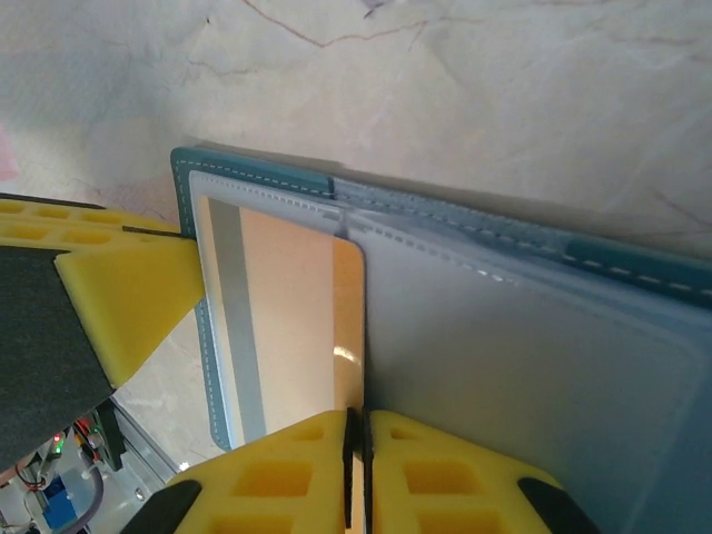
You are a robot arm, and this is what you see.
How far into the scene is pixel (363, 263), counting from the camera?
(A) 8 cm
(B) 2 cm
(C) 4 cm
A
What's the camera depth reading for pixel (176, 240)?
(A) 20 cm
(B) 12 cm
B
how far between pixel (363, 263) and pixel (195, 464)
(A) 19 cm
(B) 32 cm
A
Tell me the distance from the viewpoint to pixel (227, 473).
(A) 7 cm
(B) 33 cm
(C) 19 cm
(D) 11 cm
A
